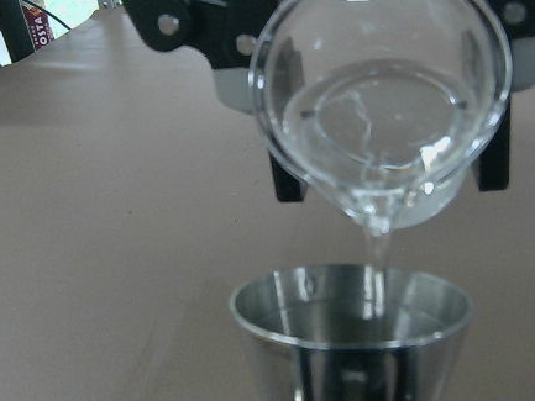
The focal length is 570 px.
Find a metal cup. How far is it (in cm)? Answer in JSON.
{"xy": [352, 365], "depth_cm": 13.1}
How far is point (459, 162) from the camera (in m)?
0.120
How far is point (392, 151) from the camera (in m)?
0.121
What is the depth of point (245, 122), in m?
0.655
